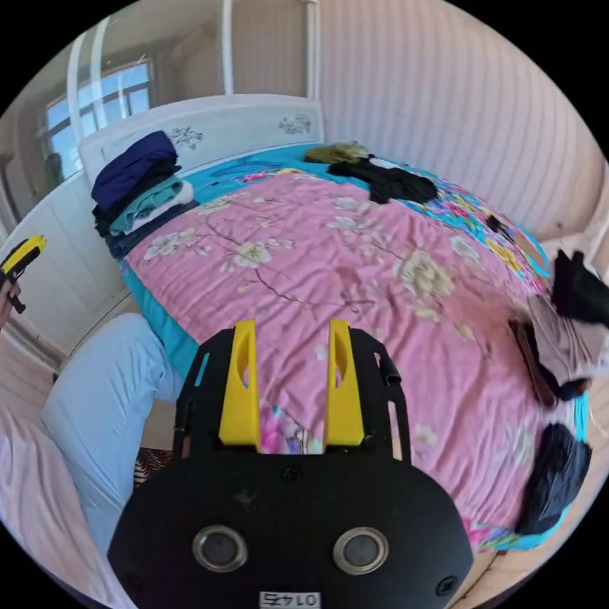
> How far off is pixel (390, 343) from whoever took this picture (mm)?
It's about 297 mm away.
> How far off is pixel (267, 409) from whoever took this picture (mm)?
It's about 237 mm away.
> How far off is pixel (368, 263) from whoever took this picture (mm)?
It's about 439 mm away.
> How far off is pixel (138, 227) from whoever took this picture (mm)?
It's about 467 mm away.
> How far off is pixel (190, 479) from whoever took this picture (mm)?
It's about 35 mm away.
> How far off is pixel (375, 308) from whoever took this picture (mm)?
It's about 345 mm away.
